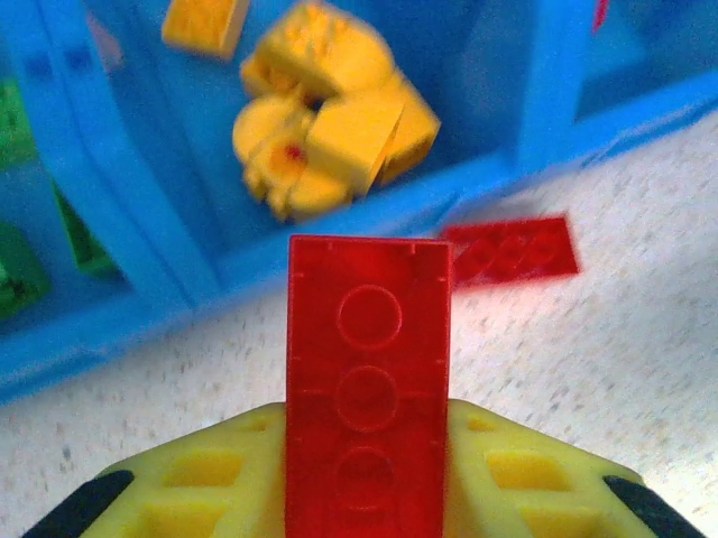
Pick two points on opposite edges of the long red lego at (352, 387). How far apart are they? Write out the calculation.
Real span: about 2.9 cm
Edges: (287, 386), (447, 390)
Span in pixels = sqrt((447 - 287)^2 + (390 - 386)^2) = 160 px
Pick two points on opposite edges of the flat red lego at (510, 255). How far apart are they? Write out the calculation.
Real span: about 3.1 cm
Edges: (506, 221), (514, 283)
Span in pixels = sqrt((514 - 506)^2 + (283 - 221)^2) = 63 px
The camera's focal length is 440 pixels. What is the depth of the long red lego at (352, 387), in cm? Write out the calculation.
Depth = focal length * real span / span in pixels = 440 * 2.9 / 160 = 8.0 cm
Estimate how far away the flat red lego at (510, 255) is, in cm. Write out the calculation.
Depth = focal length * real span / span in pixels = 440 * 3.1 / 63 = 21.7 cm
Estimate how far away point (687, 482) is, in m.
0.21
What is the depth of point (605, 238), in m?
0.24
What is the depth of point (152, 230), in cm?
13.5
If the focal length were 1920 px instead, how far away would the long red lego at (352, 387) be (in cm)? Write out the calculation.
Depth = focal length * real span / span in pixels = 1920 * 2.9 / 160 = 34.8 cm
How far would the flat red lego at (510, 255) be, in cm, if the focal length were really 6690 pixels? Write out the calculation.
Depth = focal length * real span / span in pixels = 6690 * 3.1 / 63 = 329.2 cm
